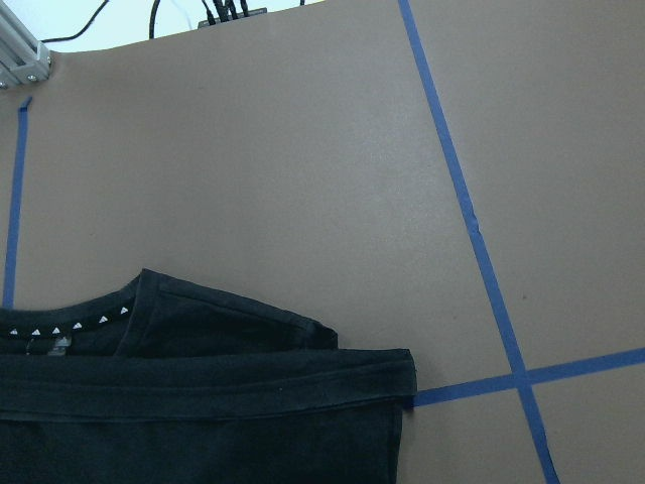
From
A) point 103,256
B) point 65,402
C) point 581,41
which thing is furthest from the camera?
point 581,41

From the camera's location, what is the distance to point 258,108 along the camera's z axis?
445 millimetres

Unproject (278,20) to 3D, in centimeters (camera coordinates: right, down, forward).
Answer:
(-4.7, -22.8, 48.3)

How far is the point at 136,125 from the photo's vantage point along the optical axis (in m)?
0.452

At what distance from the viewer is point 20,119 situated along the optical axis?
1.539ft

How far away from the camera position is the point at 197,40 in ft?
1.590

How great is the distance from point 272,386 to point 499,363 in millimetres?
167

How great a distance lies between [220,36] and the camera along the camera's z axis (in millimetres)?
483

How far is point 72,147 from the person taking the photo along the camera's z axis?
0.450m

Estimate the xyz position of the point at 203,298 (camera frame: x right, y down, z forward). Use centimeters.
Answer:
(-9.7, 4.7, 37.4)

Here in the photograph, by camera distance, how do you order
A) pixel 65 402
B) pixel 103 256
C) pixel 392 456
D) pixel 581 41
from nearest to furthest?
pixel 392 456
pixel 65 402
pixel 103 256
pixel 581 41

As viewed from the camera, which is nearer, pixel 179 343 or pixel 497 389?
pixel 497 389

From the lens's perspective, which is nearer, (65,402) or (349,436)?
(349,436)

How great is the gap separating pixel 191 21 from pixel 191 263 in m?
0.296

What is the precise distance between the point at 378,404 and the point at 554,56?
0.351m

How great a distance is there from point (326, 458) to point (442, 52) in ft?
1.218

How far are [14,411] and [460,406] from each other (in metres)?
0.336

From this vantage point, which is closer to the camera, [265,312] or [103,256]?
[265,312]

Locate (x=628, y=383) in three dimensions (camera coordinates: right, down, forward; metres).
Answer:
(0.213, 0.100, 0.325)

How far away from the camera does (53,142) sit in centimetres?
45.5

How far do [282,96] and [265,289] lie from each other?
0.191 meters

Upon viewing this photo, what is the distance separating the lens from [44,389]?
14.19 inches

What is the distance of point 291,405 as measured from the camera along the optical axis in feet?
1.113
